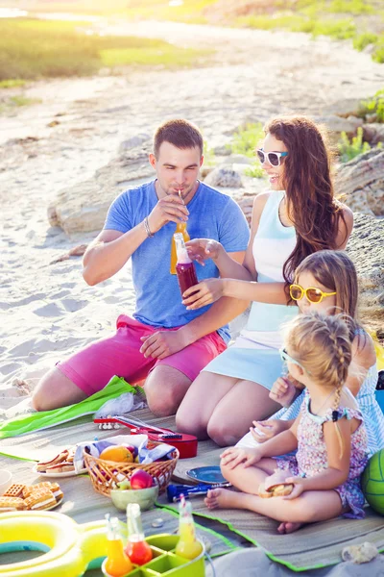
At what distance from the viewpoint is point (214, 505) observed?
3.31 m

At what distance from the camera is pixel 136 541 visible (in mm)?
2605

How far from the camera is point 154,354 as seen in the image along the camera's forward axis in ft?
14.5

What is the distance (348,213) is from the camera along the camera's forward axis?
13.4 ft

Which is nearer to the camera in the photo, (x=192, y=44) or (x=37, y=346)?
(x=37, y=346)

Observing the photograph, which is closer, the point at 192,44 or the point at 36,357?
the point at 36,357

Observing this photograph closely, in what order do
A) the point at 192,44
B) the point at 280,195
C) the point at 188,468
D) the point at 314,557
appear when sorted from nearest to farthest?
the point at 314,557, the point at 188,468, the point at 280,195, the point at 192,44

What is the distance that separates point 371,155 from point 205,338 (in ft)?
12.3

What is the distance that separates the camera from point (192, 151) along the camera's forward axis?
14.2ft

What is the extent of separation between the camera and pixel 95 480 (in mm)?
3439

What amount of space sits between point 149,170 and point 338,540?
258 inches

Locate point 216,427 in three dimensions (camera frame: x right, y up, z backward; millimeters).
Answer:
(123, -698, -3955)

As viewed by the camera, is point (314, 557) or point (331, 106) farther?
point (331, 106)

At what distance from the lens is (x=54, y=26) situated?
4312 cm

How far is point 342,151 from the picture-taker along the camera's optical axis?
31.8 ft

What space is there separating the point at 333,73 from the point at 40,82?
915 centimetres

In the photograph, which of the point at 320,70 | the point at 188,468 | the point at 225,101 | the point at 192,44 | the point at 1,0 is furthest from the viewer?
the point at 1,0

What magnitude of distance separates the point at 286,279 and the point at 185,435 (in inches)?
37.6

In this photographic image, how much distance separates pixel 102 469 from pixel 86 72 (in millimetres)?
24140

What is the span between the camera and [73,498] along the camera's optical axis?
3.49 meters

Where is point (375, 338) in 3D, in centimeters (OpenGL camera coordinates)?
(108, -29, -459)

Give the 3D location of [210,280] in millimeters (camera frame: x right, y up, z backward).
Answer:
(96, 42, -4016)

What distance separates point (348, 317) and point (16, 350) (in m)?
2.85
